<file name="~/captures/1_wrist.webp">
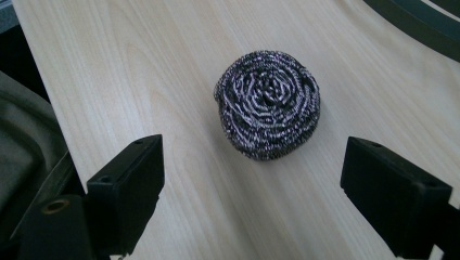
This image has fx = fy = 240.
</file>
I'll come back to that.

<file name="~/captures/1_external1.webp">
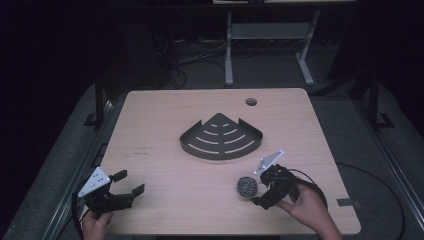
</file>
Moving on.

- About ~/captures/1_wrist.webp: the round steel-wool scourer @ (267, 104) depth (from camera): 12.2 centimetres
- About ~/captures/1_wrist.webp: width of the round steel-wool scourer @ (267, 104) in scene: 5.6 centimetres
